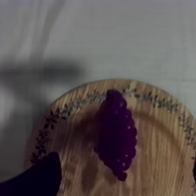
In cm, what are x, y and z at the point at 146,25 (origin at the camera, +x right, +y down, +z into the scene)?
(9.1, -14.1, 36.7)

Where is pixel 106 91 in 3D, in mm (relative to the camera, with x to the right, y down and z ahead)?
(15, -12, 353)

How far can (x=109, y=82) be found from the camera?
354mm

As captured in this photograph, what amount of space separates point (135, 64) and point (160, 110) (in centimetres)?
9.4

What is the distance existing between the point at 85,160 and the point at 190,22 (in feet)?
1.140

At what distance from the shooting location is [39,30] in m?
0.357

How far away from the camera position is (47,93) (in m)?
0.347

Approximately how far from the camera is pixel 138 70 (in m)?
0.358

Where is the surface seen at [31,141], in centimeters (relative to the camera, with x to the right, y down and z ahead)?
(-11.9, 7.5, 33.7)

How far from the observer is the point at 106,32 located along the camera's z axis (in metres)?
0.363

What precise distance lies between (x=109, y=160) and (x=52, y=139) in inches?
4.18

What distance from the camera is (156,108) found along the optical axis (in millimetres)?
354

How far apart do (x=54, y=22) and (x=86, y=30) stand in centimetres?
6.3

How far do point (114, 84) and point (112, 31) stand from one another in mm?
100

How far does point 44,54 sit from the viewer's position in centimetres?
35.3

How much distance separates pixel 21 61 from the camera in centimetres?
35.0

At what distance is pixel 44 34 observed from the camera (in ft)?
1.172

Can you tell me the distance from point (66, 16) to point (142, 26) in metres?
0.149
